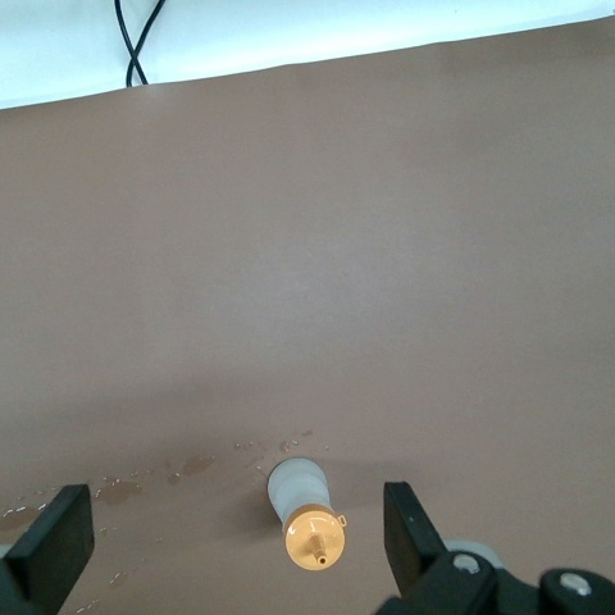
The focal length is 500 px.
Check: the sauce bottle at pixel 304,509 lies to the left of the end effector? Nope.
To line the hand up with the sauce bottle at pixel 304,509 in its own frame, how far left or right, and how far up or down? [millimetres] right 43, then down 155
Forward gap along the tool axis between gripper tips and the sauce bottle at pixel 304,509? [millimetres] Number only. 272
